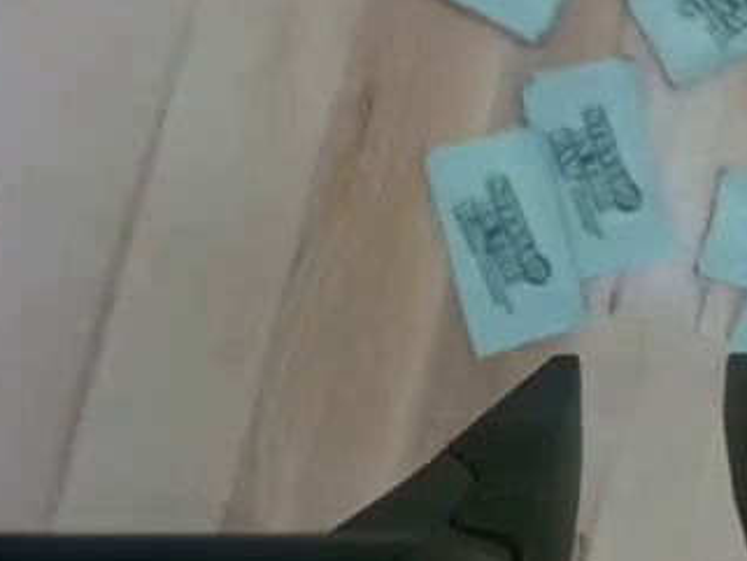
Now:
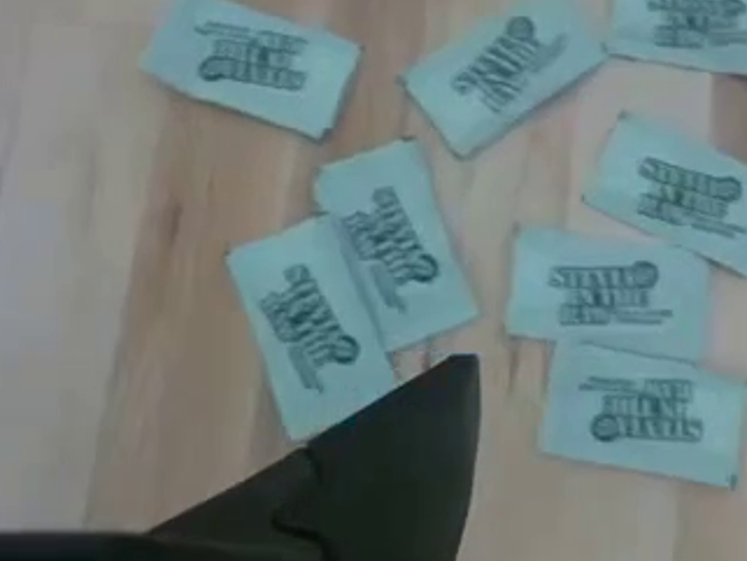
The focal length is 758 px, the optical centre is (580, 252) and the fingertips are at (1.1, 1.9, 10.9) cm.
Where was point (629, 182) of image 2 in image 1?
out of view
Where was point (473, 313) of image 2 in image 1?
[671, 250]
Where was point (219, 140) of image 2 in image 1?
[425, 28]
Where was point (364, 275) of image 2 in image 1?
[565, 196]
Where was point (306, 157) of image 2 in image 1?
[516, 60]
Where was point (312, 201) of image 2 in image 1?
[520, 109]
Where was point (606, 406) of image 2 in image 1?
out of view
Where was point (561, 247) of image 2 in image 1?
out of view
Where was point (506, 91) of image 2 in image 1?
[732, 24]
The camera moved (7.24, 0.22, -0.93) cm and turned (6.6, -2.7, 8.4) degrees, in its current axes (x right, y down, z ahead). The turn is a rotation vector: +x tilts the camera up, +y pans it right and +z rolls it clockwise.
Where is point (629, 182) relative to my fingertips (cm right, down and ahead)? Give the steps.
In image 1: out of view, so can't triangulate
Depth ≈ 24.4 cm
Right of the camera = (x − centre x) × depth ÷ focal length = (629 − 580) × 24.4 ÷ 758 = 1.6 cm
Down from the camera = (y − centre y) × depth ÷ focal length = (182 − 252) × 24.4 ÷ 758 = -2.3 cm
Offset = (right, down, depth) − fingertips = (1.6, -2.3, 24.4) − (1.1, 1.9, 10.9) = (0.5, -4.2, 13.5) cm
Between the fingers? no
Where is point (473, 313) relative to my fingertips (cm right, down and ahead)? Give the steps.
In image 1: (671, 250)
Lens distortion: small
Corrected for the turn = (671, 250) rotated by (-6.6, 2.7, -8.4) degrees = (713, 322)
Parallax in x = 713 − 473 = 240 px
Pixels from centre = 713 − 580 = 133 px
Depth = (focal length × move right − pixels from centre × move ahead) ÷ parallax = (758 × 7.24 − 133 × (-0.93)) ÷ 240 = (5487.92 − (-123.69)) ÷ 240 = 5611.61 ÷ 240 = 23.4 cm
Right of the camera = (x − centre x) × depth ÷ focal length = (473 − 580) × 23.4 ÷ 758 = -3.3 cm
Down from the camera = (y − centre y) × depth ÷ focal length = (313 − 252) × 23.4 ÷ 758 = 1.9 cm
Offset = (right, down, depth) − fingertips = (-3.3, 1.9, 23.4) − (1.1, 1.9, 10.9) = (-4.4, 0.0, 12.5) cm
Between the fingers? no
